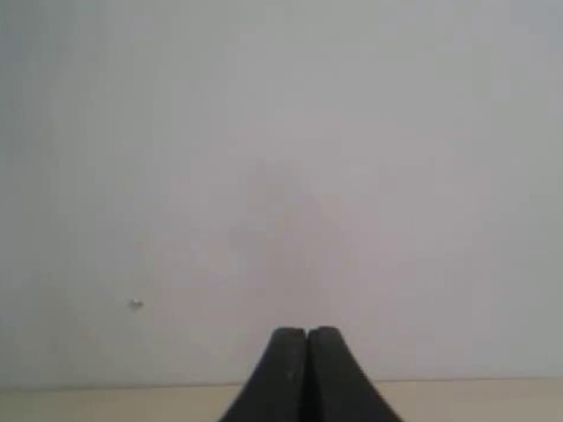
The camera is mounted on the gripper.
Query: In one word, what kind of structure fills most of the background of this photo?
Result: Wall
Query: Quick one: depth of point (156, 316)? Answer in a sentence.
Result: The camera is 81.0 cm from point (156, 316).
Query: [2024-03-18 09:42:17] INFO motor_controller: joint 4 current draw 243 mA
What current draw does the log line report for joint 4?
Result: The log line reports a current draw of 243 mA for joint 4.
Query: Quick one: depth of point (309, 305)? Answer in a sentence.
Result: The depth is 72.5 cm.
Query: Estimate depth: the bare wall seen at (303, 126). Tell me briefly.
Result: 65.9 cm from the camera.
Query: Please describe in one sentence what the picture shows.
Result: The picture shows the dark fingers of a gripper at the bottom edge, in front of a plain pale wall with a small mark on its left side and a beige surface below.
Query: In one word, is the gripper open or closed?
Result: Closed
